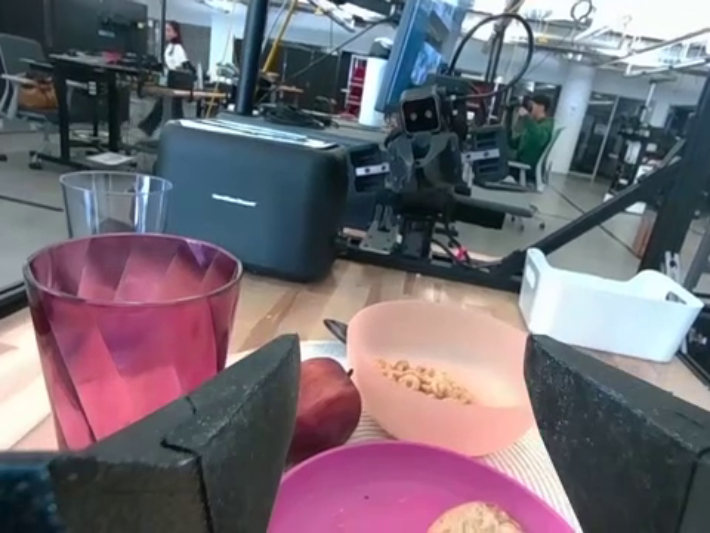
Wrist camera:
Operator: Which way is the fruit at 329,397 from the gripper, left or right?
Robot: left
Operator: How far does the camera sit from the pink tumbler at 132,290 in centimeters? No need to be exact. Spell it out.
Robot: twenty-five centimetres
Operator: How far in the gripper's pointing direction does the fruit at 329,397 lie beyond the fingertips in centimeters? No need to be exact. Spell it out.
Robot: seventeen centimetres
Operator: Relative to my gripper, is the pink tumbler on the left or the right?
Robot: left
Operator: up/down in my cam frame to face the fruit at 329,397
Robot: down
